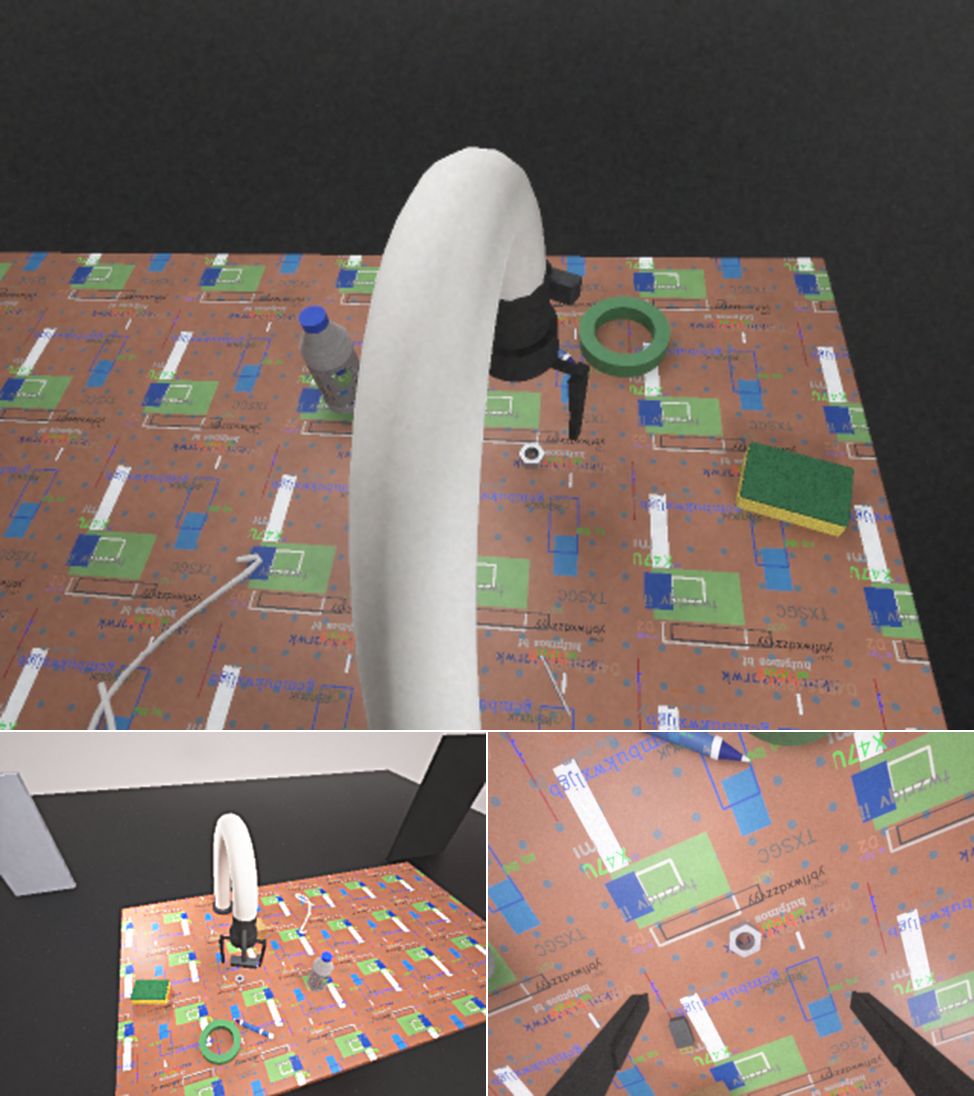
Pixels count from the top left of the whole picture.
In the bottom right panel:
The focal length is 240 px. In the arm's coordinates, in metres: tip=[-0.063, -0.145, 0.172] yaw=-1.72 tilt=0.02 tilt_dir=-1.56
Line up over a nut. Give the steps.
Nut: at (748, 947)
Going straight down, the gripper lands at: (739, 938)
Error right in the picture ≈ 0.008 m
Error up in the picture ≈ -0.006 m
Picture right, in the arm's axes = (cos(yaw), sin(yaw)) = (cos(-1.72), sin(-1.72)) = (-0.149, -0.989)
Picture up, in the arm's axes = (-sin(yaw), cos(yaw)) = (0.989, -0.149)
Move = error right × picture right + error up × picture up = 0.008 × (-0.149, -0.989) + (-0.006) × (0.989, -0.149) = (-0.007, -0.007) m
Target = tip + move = (-0.063, -0.145) + (-0.007, -0.007) = (-0.070, -0.152) m
Distance to move = √((-0.007)² + (-0.007)²) = 0.010 m
Already lined up (within 0.02 m)? 0.010 < 0.02, so yes
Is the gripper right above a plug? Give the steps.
Plug: at (681, 1034)
Going straight down, the gripper lands at: (739, 938)
Error right in the picture ≈ -0.055 m
Error up in the picture ≈ -0.096 m
Picture right, in the arm's axes = (cos(yaw), sin(yaw)) = (cos(-1.72), sin(-1.72)) = (-0.149, -0.989)
Picture up, in the arm's axes = (-sin(yaw), cos(yaw)) = (0.989, -0.149)
Move = error right × picture right + error up × picture up = -0.055 × (-0.149, -0.989) + (-0.096) × (0.989, -0.149) = (-0.087, 0.069) m
Target = tip + move = (-0.063, -0.145) + (-0.087, 0.069) = (-0.150, -0.076) m
Distance to move = √((-0.087)² + 0.069²) = 0.111 m
Lined up (within 0.02 m)? 0.111 ≥ 0.02, so no
